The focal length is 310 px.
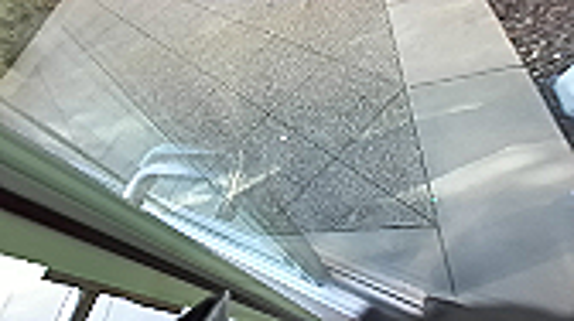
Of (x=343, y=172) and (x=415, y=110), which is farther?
(x=415, y=110)

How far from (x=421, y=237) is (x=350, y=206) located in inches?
10.59

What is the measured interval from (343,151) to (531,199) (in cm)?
63.8

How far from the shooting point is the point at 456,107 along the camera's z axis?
1.31 m

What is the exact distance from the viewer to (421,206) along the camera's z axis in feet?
3.64

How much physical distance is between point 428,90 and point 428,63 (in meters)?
0.16

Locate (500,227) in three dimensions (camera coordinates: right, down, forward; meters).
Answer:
(0.710, 0.221, 1.017)

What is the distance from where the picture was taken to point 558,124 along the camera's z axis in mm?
1116

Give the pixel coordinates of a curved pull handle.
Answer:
(145, 179)

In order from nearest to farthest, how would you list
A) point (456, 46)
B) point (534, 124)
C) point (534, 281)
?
point (534, 281), point (534, 124), point (456, 46)

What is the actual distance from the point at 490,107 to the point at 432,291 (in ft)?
2.54

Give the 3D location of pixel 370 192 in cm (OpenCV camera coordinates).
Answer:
(30.1, 11.6, 109.8)

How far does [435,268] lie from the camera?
1.04 metres

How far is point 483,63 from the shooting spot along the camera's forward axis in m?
1.35

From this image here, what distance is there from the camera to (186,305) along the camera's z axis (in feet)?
1.09

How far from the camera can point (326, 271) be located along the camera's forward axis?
1.12m

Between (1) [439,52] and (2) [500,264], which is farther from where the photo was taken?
(1) [439,52]

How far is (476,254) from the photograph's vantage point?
1006mm
